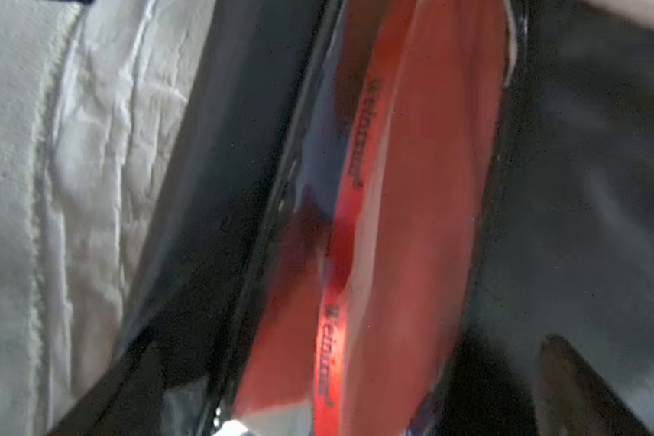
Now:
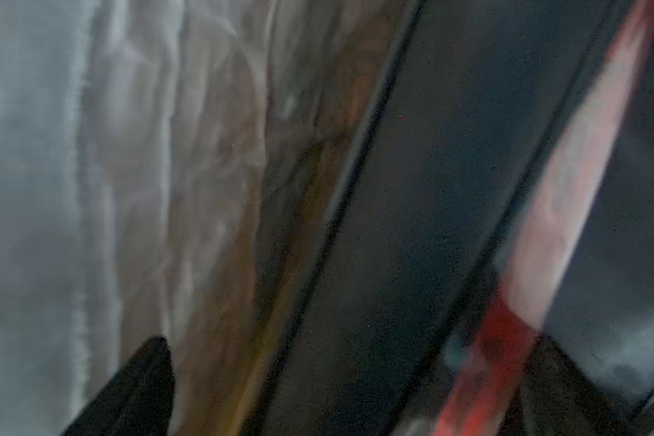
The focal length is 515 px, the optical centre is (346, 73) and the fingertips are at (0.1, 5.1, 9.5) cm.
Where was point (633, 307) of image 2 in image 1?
[620, 375]
